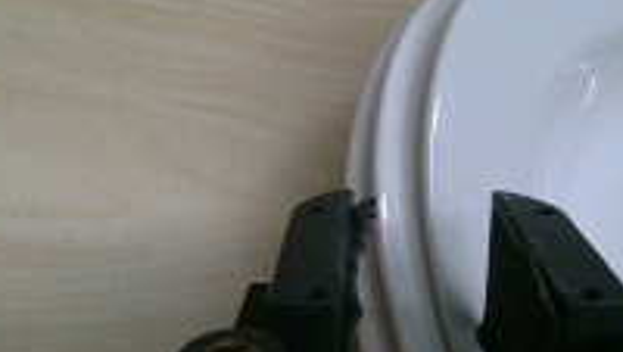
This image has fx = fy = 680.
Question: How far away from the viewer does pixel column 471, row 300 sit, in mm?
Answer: 100 millimeters

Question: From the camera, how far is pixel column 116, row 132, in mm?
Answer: 153 millimeters

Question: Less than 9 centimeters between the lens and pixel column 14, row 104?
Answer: nope

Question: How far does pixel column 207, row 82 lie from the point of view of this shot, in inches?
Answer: 6.8 inches

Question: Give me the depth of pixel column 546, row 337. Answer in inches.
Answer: 2.9 inches

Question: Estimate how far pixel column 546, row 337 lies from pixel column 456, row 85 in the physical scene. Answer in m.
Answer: 0.065 meters

